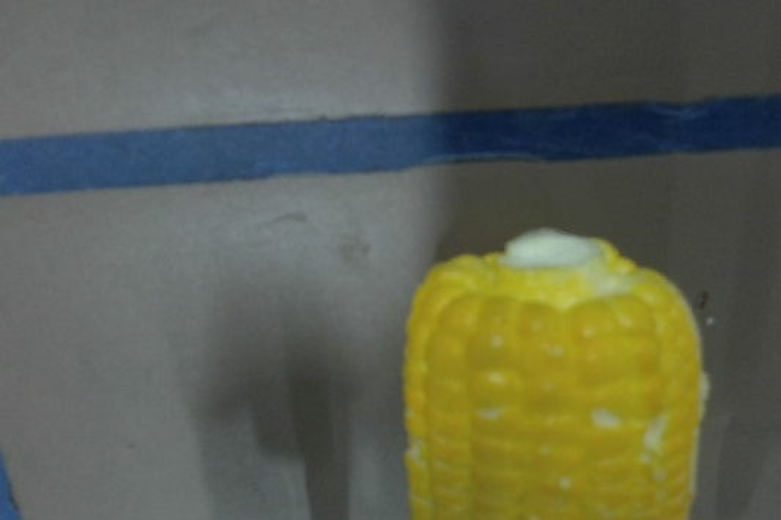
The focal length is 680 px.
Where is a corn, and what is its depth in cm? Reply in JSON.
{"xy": [554, 378], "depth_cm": 9.7}
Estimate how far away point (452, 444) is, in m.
0.10
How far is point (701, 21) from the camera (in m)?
0.12
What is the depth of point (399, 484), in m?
0.15
